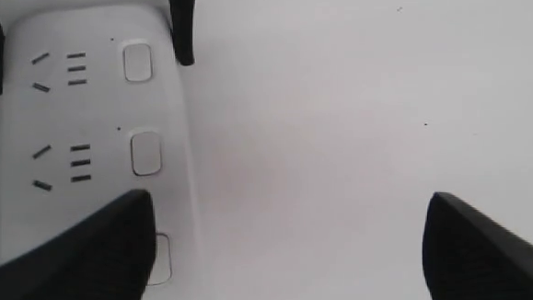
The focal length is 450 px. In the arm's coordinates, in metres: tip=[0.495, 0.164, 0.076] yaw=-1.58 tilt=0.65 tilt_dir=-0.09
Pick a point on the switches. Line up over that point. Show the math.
Switches: at (145, 152)
Where the gripper would land: (269, 249)
Offset right in the picture ≈ -0.054 m
Offset up in the picture ≈ 0.038 m
Picture right, in the arm's axes = (cos(yaw), sin(yaw)) = (cos(-1.58), sin(-1.58)) = (-0.009, -1.000)
Picture up, in the arm's axes = (-sin(yaw), cos(yaw)) = (1.000, -0.009)
Move = offset right · picture right + offset up · picture up = -0.054 · (-0.009, -1.000) + 0.038 · (1.000, -0.009) = (0.038, 0.054) m
Goal = tip + move = (0.495, 0.164) + (0.038, 0.054) = (0.533, 0.218) m
Length of the move = √(0.038² + 0.054²) = 0.066 m
Already lined up (within 0.02 m)? 0.066 ≥ 0.02, so no
